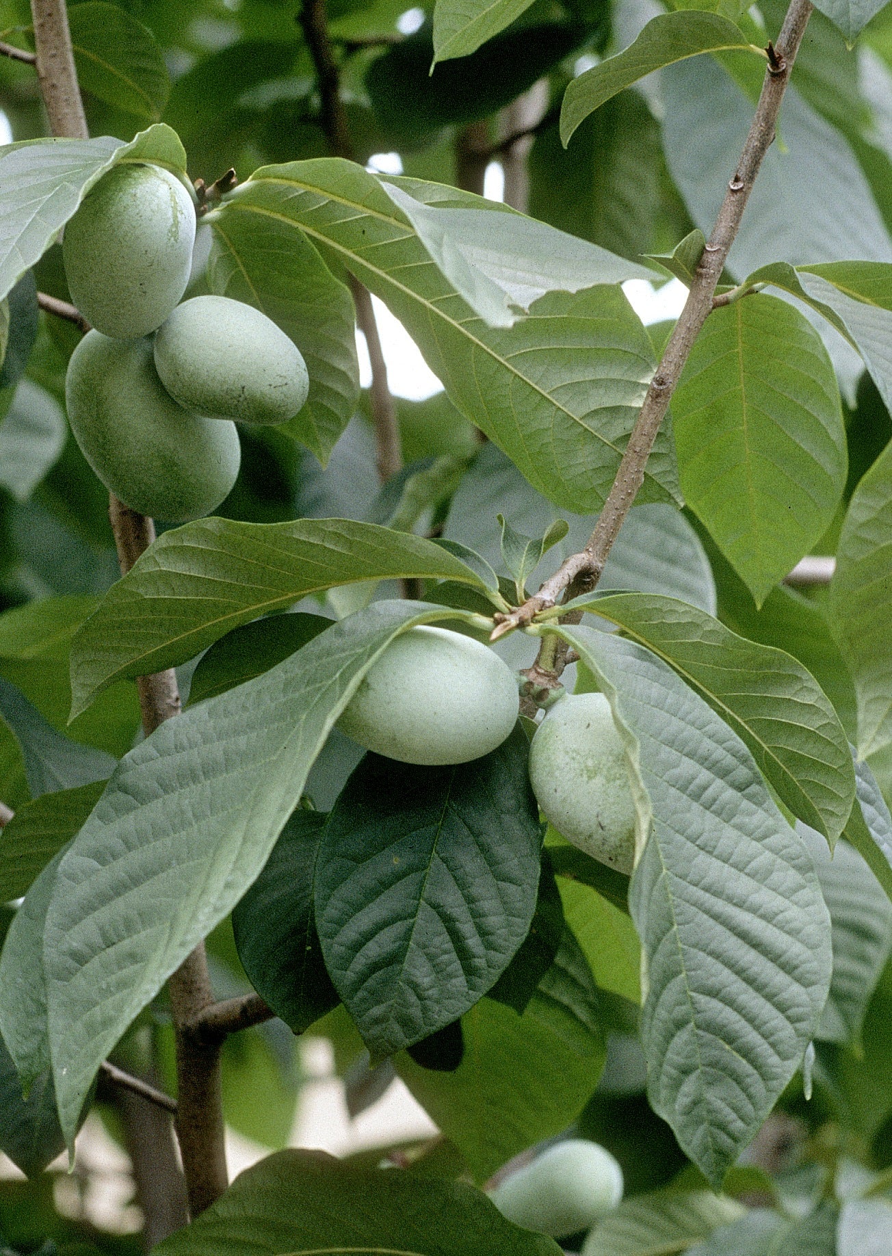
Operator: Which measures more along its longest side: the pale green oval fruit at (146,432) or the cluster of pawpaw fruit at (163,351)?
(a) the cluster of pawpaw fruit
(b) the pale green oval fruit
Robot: (a)
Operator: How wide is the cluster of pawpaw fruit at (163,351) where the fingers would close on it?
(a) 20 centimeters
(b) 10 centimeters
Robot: (b)
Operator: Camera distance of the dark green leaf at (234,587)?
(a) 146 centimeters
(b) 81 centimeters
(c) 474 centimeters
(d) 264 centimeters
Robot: (b)
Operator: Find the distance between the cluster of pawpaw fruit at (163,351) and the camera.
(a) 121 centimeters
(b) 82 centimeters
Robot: (b)
